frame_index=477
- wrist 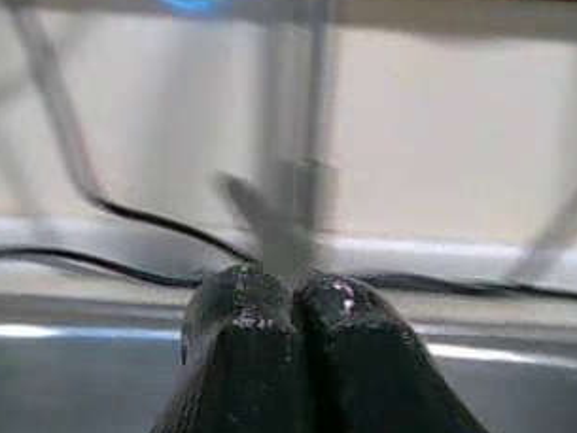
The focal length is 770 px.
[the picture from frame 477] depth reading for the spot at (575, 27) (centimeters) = 50.3
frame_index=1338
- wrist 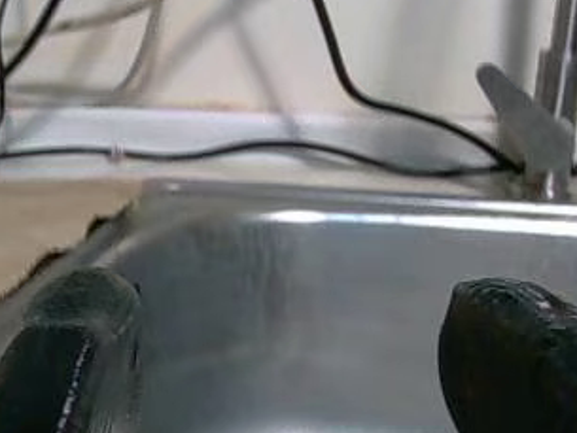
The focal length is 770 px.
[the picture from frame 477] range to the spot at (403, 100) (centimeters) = 50.6
